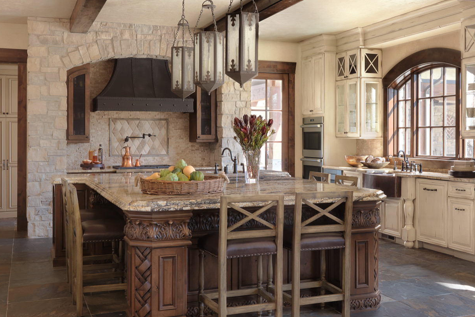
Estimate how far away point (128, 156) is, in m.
7.371
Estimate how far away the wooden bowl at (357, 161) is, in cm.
741.8
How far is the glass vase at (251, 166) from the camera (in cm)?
437.5
